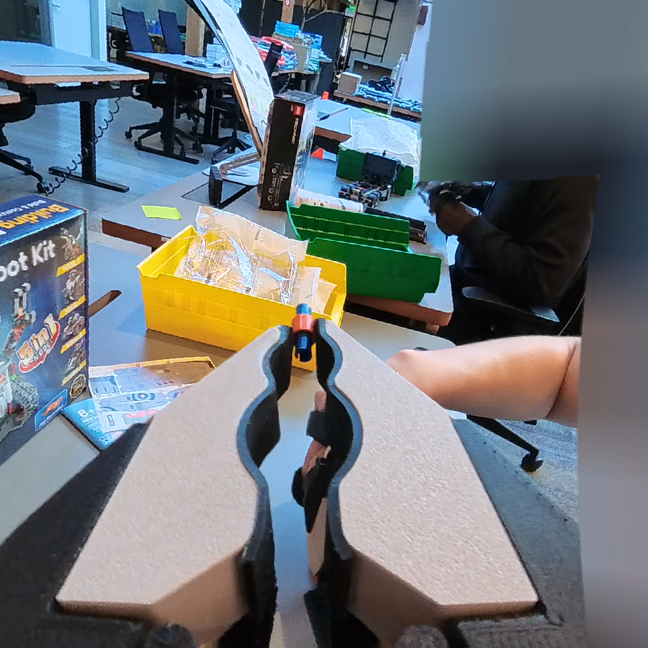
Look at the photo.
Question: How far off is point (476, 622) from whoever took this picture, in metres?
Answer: Roughly 0.060 m.

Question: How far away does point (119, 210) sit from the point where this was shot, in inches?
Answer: Roughly 43.0 in.

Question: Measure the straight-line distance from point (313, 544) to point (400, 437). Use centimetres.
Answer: Roughly 35.0 cm.

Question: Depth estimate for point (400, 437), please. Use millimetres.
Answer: Roughly 90 mm.

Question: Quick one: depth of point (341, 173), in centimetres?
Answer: Roughly 182.9 cm.

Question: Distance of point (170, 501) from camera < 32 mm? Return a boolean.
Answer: False

